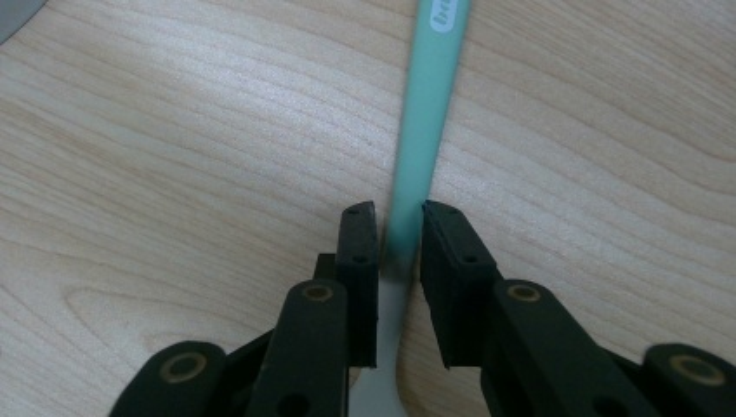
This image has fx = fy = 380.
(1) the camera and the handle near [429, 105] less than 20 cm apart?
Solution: Yes
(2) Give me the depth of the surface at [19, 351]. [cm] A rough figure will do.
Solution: 11
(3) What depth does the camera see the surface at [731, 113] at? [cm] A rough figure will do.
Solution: 11
